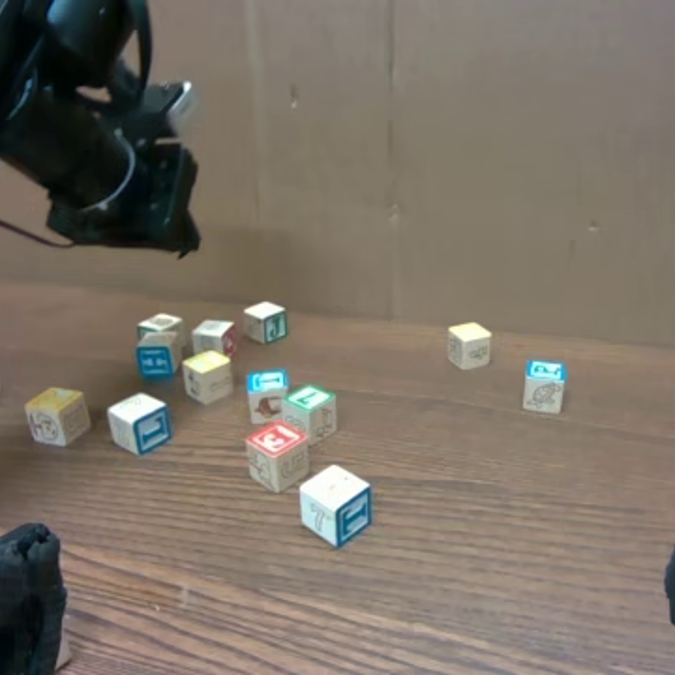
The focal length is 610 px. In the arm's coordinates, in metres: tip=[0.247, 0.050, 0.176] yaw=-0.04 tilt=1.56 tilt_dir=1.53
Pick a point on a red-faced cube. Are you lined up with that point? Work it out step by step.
Red-faced cube: at (278, 443)
Spot straight below the gripper: below the image
Error right in the image ~ -0.069 m
Error up in the image ~ 0.258 m
Image right, in the arm's axes = (cos(yaw), sin(yaw)) = (cos(-0.04), sin(-0.04)) = (0.999, -0.040)
Image up, in the arm's axes = (-sin(yaw), cos(yaw)) = (0.040, 0.999)
Move = error right * image right + error up * image up = -0.069 * (0.999, -0.040) + 0.258 * (0.040, 0.999) = (-0.059, 0.261) m
New position = tip + move = (0.247, 0.050) + (-0.059, 0.261) = (0.188, 0.311) m
Length of the move = sqrt((-0.059)**2 + 0.261**2) = 0.268 m
Lined up (within 0.02 m)? 0.268 >= 0.02, so no
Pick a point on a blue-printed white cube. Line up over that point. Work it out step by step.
Blue-printed white cube: at (336, 494)
Spot straight below the gripper: below the image
Error right in the image ~ -0.027 m
Error up in the image ~ 0.206 m
Image right, in the arm's axes = (cos(yaw), sin(yaw)) = (cos(-0.04), sin(-0.04)) = (0.999, -0.040)
Image up, in the arm's axes = (-sin(yaw), cos(yaw)) = (0.040, 0.999)
Move = error right * image right + error up * image up = -0.027 * (0.999, -0.040) + 0.206 * (0.040, 0.999) = (-0.019, 0.207) m
New position = tip + move = (0.247, 0.050) + (-0.019, 0.207) = (0.228, 0.257) m
Length of the move = sqrt((-0.019)**2 + 0.207**2) = 0.208 m
Lined up to begin with (within 0.02 m)? 0.208 >= 0.02, so no
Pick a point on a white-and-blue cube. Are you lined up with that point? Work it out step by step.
White-and-blue cube: at (141, 419)
Spot straight below the gripper: below the image
Error right in the image ~ -0.171 m
Error up in the image ~ 0.288 m
Image right, in the arm's axes = (cos(yaw), sin(yaw)) = (cos(-0.04), sin(-0.04)) = (0.999, -0.040)
Image up, in the arm's axes = (-sin(yaw), cos(yaw)) = (0.040, 0.999)
Move = error right * image right + error up * image up = -0.171 * (0.999, -0.040) + 0.288 * (0.040, 0.999) = (-0.159, 0.295) m
New position = tip + move = (0.247, 0.050) + (-0.159, 0.295) = (0.088, 0.345) m
Length of the move = sqrt((-0.159)**2 + 0.295**2) = 0.335 m
Lined up (within 0.02 m)? 0.335 >= 0.02, so no
